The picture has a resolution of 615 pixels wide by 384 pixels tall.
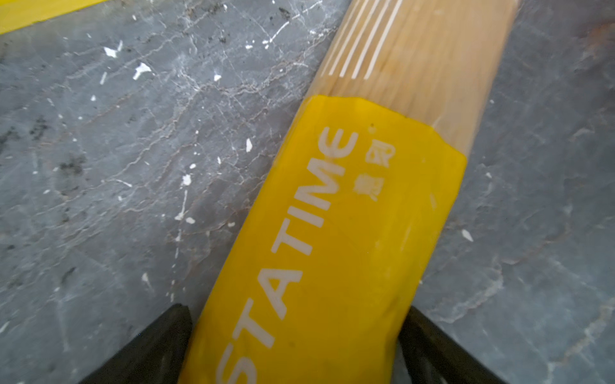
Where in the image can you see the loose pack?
(332, 216)

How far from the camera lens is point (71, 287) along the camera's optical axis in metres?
0.104

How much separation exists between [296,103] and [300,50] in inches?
1.35

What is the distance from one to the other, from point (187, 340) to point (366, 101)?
0.119 meters

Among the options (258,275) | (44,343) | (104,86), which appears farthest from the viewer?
(104,86)

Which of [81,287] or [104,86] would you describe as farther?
[104,86]

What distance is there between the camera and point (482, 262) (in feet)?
0.338

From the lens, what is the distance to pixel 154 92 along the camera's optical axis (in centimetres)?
12.6

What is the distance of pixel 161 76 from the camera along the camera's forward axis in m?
0.128

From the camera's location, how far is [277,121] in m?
0.120

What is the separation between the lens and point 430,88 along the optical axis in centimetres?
9.3

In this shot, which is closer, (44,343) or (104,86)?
(44,343)

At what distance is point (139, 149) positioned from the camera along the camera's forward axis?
11.8 cm

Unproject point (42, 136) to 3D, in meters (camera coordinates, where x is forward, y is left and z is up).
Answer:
(0.121, 0.141, 0.029)

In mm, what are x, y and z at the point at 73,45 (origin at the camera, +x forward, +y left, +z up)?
(134, 136, 86)

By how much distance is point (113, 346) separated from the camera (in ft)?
0.323

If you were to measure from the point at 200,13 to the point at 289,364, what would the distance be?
7.15 inches

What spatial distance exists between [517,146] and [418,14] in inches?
3.27
